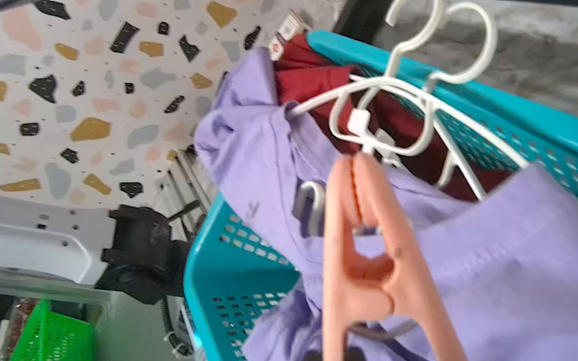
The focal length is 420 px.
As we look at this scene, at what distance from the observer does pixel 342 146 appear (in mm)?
287

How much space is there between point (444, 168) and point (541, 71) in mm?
139

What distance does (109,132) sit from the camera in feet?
2.528

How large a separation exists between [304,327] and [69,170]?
606 millimetres

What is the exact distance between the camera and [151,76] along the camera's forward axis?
2.487 feet

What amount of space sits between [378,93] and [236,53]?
1.873ft

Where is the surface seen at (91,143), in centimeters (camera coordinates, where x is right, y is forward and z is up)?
(-33.9, 76.7, 6.5)

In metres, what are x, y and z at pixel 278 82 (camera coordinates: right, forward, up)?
(-0.008, 0.362, 0.081)

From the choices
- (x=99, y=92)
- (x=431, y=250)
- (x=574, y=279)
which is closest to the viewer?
(x=574, y=279)

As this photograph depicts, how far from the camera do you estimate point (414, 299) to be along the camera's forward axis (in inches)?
3.34

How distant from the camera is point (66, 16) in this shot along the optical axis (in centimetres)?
67.1

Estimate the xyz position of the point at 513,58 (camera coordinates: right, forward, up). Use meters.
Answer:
(0.189, 0.324, 0.096)

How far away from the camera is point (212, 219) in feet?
1.388

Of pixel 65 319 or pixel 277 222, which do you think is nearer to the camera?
pixel 277 222

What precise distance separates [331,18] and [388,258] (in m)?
0.516

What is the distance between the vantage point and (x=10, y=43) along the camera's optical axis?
661 mm

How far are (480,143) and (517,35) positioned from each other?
0.144 m

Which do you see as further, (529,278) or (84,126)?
(84,126)

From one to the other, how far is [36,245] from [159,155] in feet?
1.275

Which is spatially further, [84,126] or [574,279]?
[84,126]

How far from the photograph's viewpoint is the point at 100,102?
29.30 inches

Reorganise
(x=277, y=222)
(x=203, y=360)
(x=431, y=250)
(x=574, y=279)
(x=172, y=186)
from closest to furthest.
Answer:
(x=574, y=279) → (x=431, y=250) → (x=277, y=222) → (x=203, y=360) → (x=172, y=186)

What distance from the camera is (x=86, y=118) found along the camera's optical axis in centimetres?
74.8
